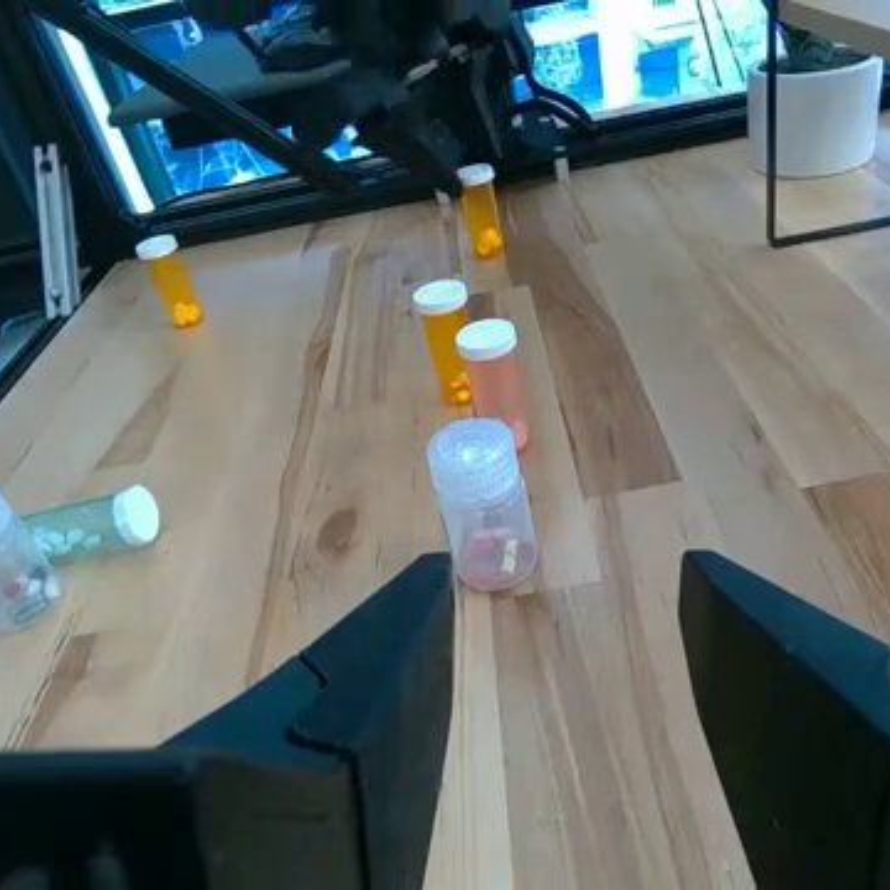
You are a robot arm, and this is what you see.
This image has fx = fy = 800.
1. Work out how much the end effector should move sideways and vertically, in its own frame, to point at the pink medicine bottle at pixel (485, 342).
The gripper should go 2.0 centimetres to the left and 2.3 centimetres down.
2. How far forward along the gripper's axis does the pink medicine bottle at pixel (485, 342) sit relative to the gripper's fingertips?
24.4 centimetres.
